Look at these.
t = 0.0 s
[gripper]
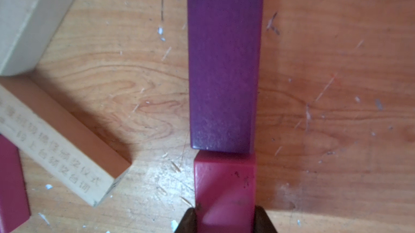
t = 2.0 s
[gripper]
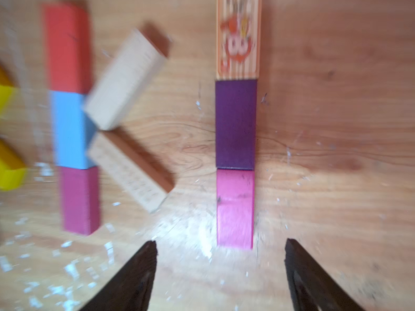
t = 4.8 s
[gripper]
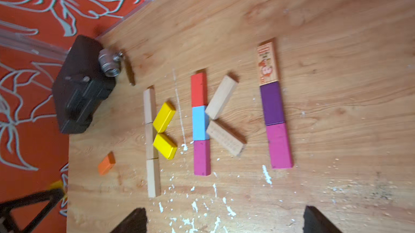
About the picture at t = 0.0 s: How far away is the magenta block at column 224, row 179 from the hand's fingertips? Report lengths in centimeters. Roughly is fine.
3

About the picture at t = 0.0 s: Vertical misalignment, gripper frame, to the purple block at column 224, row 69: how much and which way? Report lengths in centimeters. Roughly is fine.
up: 7

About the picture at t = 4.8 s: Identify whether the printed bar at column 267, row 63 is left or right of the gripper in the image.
right

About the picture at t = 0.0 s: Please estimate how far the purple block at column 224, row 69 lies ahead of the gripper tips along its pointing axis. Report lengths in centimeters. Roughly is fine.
1

